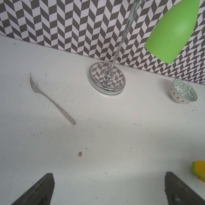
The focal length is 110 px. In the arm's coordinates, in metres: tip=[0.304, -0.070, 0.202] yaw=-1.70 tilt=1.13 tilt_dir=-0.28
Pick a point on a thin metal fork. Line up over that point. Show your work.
Thin metal fork: pixel (52, 101)
Going straight down, the gripper lands at: (75, 189)
Offset right in the picture ≈ -0.091 m
Offset up in the picture ≈ 0.188 m
Picture right, in the arm's axes = (cos(yaw), sin(yaw)) = (cos(-1.70), sin(-1.70)) = (-0.129, -0.992)
Picture up, in the arm's axes = (-sin(yaw), cos(yaw)) = (0.992, -0.129)
Move = offset right × picture right + offset up × picture up = -0.091 × (-0.129, -0.992) + 0.188 × (0.992, -0.129) = (0.198, 0.066) m
Goal = tip + move = (0.304, -0.070) + (0.198, 0.066) = (0.502, -0.004) m
Length of the move = √(0.198² + 0.066²) = 0.209 m
Already lined up (within 0.02 m)? 0.209 ≥ 0.02, so no
